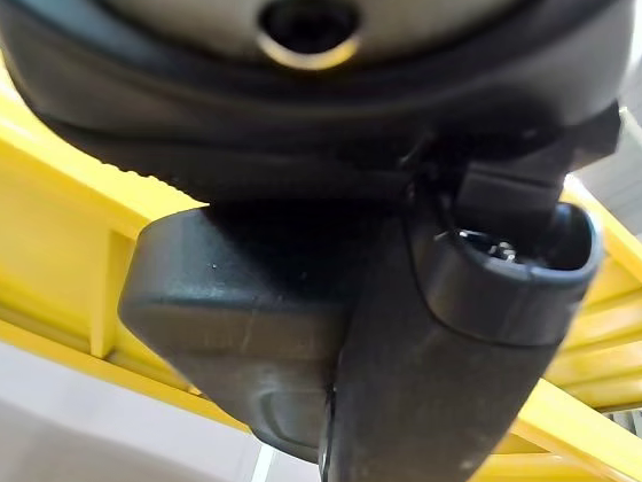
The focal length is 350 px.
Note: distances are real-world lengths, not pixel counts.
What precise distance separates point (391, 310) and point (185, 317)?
0.142 feet

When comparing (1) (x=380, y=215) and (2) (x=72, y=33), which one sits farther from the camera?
(1) (x=380, y=215)

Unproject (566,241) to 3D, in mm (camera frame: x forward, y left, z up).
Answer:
(62, -44, 0)

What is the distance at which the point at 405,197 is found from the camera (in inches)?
2.60

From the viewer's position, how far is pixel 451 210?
0.060m

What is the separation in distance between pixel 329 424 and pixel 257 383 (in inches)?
0.85

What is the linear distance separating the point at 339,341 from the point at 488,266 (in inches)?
1.41

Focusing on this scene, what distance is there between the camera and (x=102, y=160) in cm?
6.6

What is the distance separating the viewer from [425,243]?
0.061 metres

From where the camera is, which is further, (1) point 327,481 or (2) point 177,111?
(1) point 327,481

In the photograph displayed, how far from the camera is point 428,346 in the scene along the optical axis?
62 millimetres

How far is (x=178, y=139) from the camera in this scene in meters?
0.062

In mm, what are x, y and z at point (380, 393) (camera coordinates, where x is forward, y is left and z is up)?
(70, -12, -32)

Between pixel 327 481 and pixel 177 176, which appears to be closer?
pixel 177 176

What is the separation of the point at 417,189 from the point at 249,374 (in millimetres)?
58

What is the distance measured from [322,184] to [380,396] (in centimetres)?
4.5

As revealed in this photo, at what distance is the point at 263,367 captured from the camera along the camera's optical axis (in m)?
0.081

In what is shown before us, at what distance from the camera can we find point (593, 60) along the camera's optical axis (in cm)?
4.8

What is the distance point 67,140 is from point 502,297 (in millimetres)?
79

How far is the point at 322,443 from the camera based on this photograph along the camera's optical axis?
9.2 centimetres

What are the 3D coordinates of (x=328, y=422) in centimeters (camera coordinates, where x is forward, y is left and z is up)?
(8.8, -0.2, -4.8)
